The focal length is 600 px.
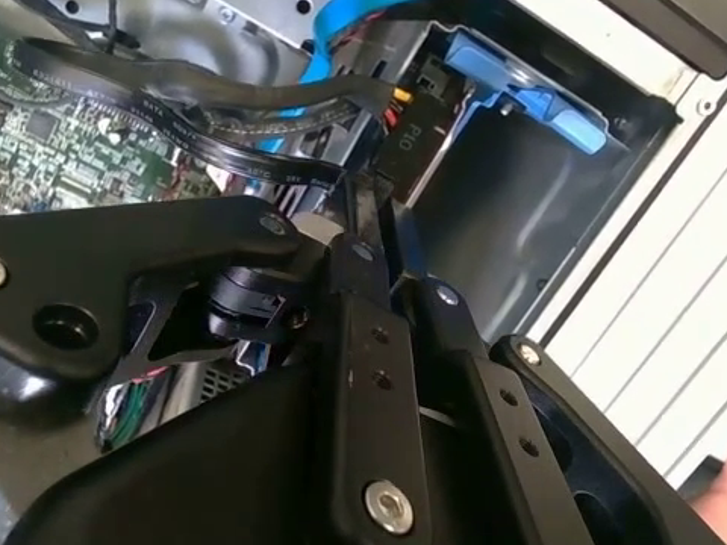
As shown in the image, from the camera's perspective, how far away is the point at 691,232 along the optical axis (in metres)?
0.356

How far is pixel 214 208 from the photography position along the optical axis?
11.1cm

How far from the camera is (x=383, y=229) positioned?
0.493 ft

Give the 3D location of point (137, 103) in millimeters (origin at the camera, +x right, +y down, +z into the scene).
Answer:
(-56, -41, 143)

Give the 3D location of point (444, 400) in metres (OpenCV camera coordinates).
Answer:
(0.013, 0.021, 0.101)

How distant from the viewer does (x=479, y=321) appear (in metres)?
0.204

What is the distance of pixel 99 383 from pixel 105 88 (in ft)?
0.325

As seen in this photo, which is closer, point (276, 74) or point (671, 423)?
point (276, 74)

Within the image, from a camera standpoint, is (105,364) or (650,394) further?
(650,394)

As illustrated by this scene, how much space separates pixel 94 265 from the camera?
0.264 ft

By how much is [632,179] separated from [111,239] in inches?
5.27

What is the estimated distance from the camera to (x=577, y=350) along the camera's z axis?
0.381 meters

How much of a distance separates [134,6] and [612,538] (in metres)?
0.275

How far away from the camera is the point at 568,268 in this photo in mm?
171

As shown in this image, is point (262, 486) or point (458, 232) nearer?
point (262, 486)

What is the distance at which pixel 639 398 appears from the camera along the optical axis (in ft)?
1.319

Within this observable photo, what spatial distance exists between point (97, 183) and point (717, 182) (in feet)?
1.104
